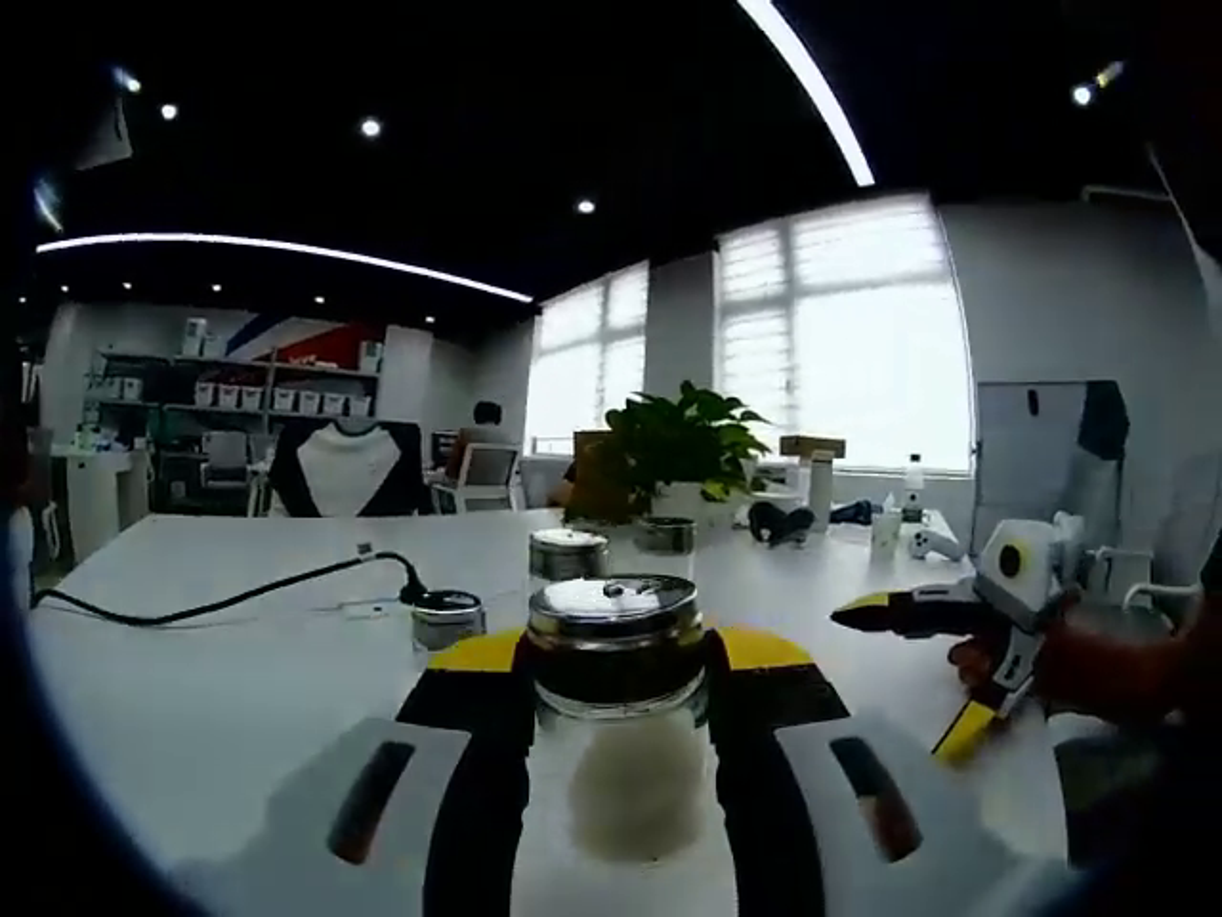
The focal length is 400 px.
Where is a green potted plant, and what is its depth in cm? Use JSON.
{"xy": [680, 457], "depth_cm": 91.9}
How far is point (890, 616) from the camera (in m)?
0.234
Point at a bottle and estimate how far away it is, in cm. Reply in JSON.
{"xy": [913, 478], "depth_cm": 88.1}
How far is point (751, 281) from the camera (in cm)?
255.6
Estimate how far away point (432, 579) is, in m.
0.479
